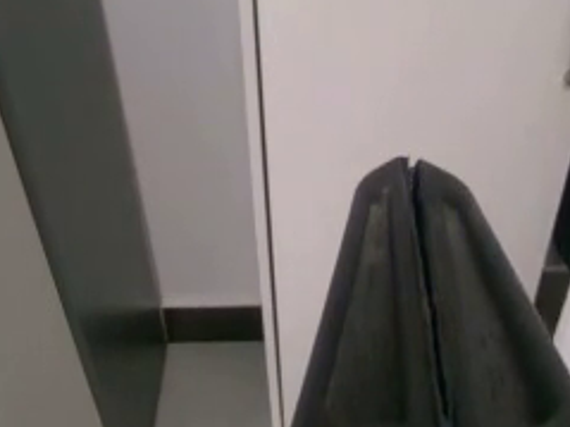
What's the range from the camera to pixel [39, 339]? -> 844 millimetres.
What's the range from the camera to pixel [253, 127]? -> 641 millimetres.
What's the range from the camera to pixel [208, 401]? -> 1223 millimetres.
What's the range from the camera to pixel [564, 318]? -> 802 millimetres.
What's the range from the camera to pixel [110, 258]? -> 962 millimetres.
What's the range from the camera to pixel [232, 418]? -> 1202 millimetres.
